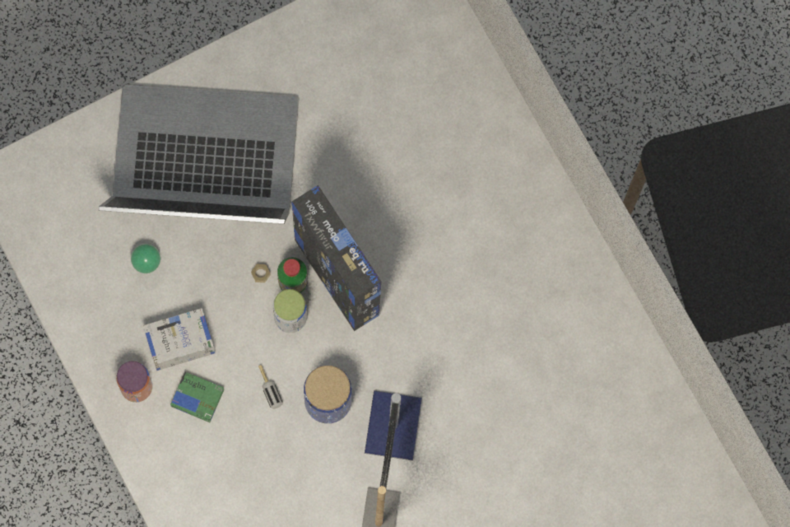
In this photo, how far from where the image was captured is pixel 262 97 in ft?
16.463

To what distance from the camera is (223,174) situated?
498.1 cm

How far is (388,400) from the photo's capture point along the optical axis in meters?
4.882

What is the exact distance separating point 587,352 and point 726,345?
2.845 feet

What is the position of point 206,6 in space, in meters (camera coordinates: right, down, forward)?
(-0.425, -0.579, 5.871)

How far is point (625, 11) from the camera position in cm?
588.8

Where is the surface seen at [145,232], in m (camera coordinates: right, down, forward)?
(-0.477, -0.059, 4.964)

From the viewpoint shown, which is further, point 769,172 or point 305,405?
point 769,172

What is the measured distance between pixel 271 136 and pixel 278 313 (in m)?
0.387

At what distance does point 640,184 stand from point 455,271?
715 millimetres

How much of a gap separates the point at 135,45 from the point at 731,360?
1.503m

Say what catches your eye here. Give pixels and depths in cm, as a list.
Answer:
- bottle (292, 274): 483.3 cm
- jar (327, 394): 475.5 cm

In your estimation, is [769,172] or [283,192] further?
[769,172]

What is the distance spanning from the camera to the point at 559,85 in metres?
5.845

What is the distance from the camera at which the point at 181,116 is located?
5006mm

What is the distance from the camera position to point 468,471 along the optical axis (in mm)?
4869

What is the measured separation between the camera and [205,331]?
4.856 m

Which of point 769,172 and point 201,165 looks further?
point 769,172
